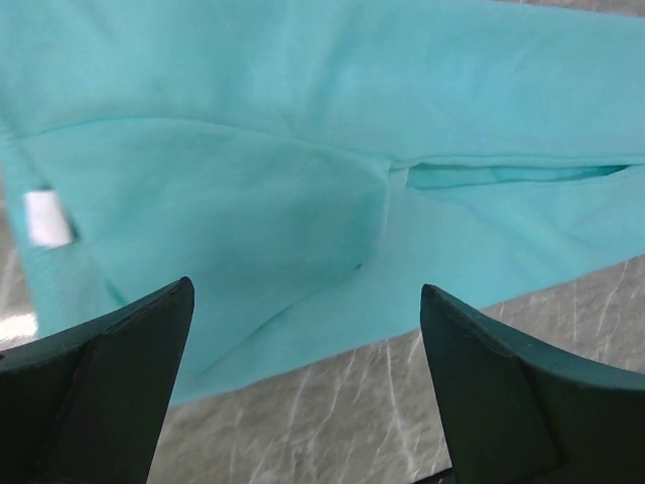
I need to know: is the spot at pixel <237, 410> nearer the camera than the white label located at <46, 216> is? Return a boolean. false
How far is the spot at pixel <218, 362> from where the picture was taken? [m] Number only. 0.237
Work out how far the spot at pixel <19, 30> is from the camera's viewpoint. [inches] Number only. 7.1
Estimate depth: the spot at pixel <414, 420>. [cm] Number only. 30.6
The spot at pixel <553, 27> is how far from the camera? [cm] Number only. 31.2
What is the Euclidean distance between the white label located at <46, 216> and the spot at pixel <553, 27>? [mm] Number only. 378
